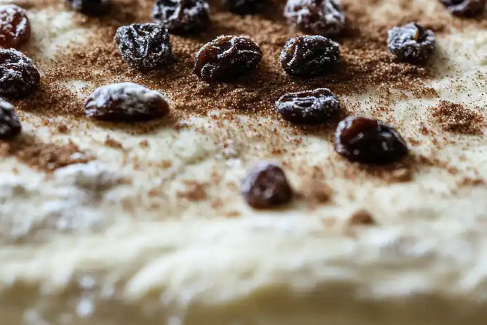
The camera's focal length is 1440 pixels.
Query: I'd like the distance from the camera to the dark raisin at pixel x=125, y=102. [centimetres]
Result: 24.4 centimetres
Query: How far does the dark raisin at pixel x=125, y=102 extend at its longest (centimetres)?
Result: 1.4 centimetres
